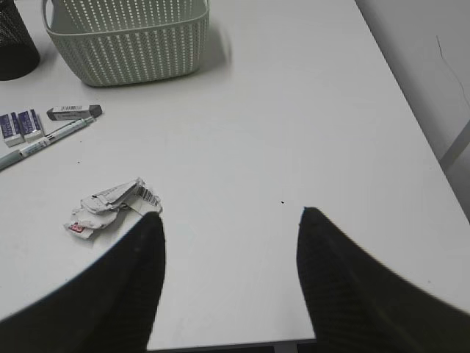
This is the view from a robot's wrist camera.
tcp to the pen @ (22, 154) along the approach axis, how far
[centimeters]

29.2 centimeters in the pointing direction.

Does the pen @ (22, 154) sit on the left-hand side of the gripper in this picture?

Yes

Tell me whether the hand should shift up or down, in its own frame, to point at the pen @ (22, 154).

Move down.

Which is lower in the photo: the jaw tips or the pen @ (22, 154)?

In the photo, the jaw tips appear lower than the pen @ (22, 154).

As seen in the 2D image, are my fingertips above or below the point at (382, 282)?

In the 2D image, the fingertips are above the point at (382, 282).

